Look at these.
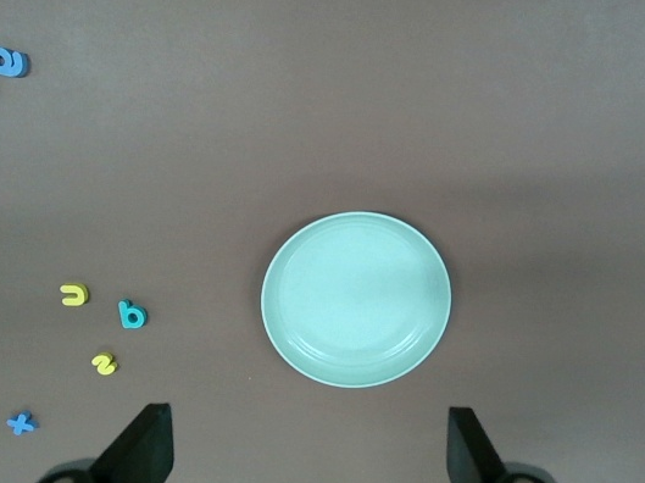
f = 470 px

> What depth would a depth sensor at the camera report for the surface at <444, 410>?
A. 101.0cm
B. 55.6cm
B
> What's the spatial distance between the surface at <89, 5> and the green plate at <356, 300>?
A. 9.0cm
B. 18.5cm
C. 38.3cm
C
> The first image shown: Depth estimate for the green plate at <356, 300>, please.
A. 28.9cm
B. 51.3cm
B
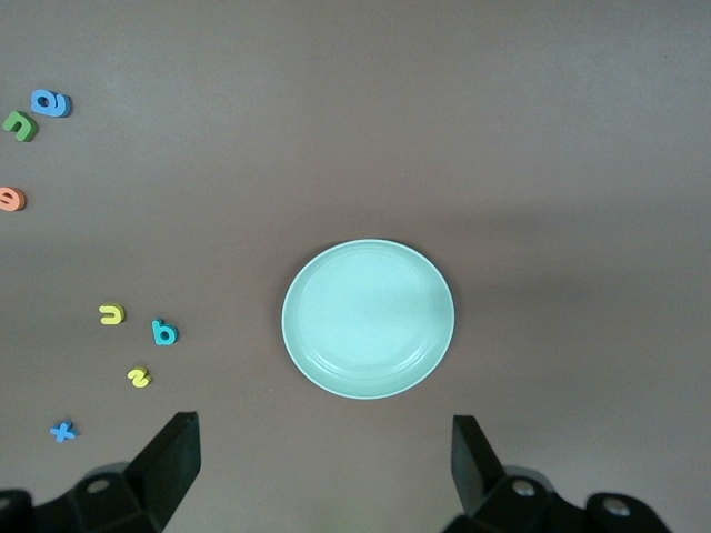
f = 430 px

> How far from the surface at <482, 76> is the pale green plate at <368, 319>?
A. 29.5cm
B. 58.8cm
A
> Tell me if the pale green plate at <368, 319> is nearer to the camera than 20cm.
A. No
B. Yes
A
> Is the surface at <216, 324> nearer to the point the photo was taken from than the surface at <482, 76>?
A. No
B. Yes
A
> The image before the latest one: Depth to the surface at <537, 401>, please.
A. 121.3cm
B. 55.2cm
B
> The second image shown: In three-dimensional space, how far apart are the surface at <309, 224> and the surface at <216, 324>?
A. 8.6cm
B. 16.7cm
B
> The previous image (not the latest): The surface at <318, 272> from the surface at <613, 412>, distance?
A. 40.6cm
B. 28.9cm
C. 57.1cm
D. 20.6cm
A
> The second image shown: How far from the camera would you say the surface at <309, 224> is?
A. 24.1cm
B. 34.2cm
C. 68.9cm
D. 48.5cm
D
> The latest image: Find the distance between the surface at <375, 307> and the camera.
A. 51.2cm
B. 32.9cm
A
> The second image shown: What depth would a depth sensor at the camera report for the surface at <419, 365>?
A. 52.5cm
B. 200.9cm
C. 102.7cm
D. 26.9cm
A
